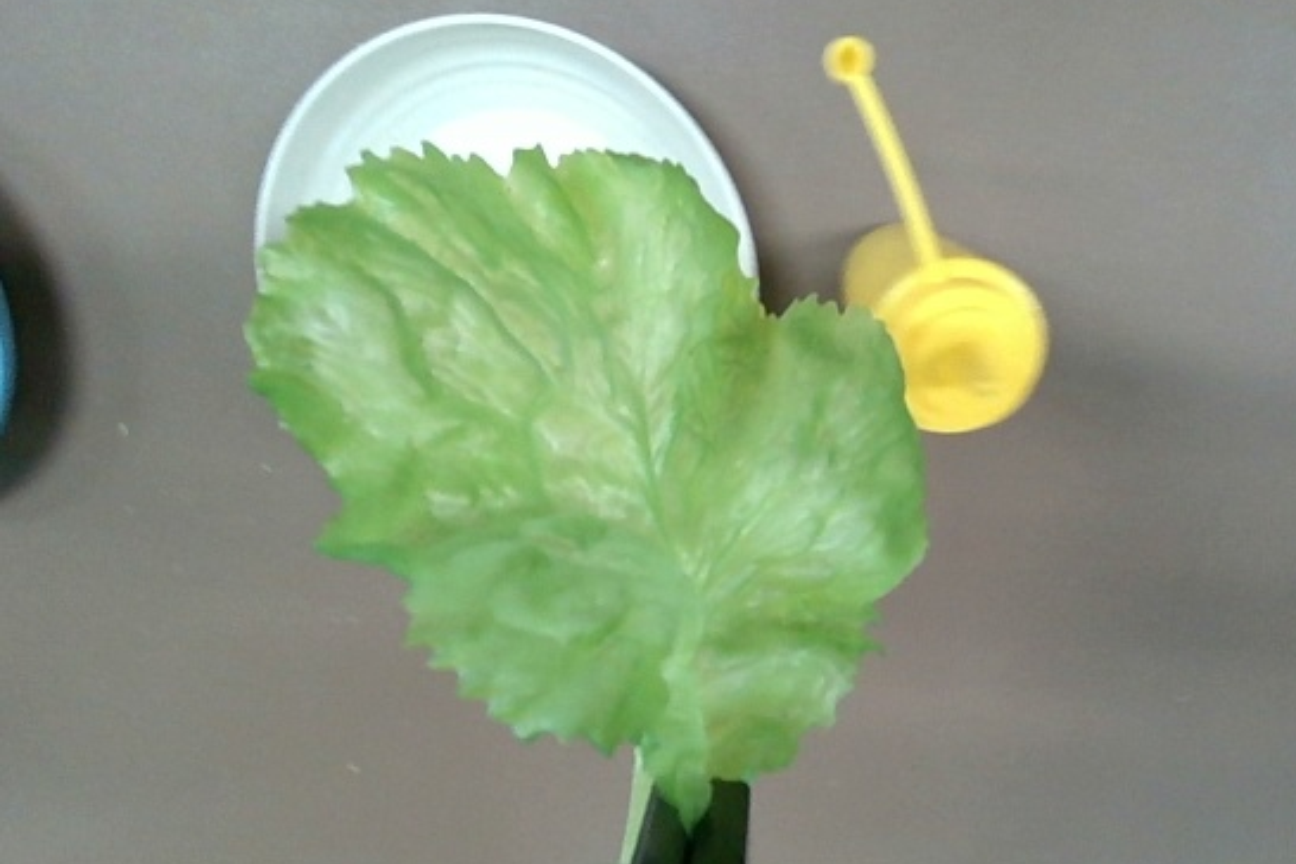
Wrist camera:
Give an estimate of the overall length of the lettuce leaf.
0.104 m
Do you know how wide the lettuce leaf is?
0.074 m
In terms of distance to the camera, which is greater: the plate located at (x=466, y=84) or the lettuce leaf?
the plate
